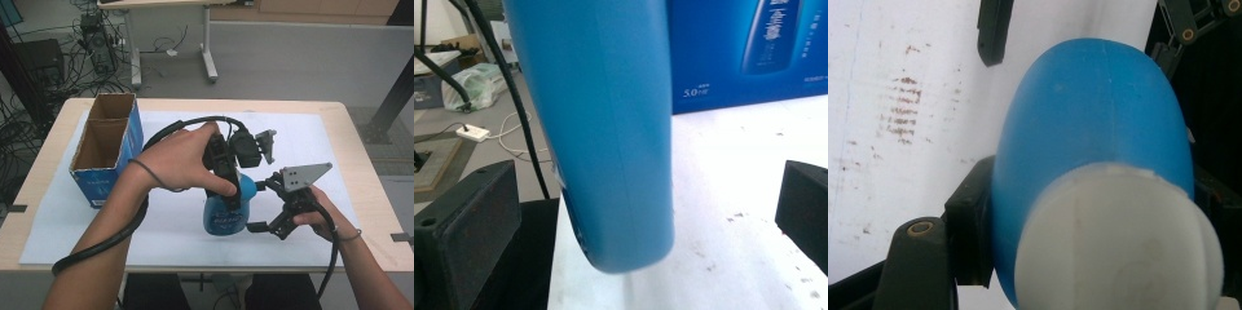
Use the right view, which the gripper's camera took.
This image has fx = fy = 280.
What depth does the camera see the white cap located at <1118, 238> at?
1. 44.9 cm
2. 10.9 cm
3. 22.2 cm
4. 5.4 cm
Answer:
4.
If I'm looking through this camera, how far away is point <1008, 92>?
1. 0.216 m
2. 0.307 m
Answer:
2.
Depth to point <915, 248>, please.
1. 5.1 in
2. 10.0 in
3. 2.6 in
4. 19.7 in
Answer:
3.
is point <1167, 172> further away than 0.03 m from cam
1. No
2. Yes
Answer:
2.
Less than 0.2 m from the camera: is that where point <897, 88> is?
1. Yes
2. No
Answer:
2.
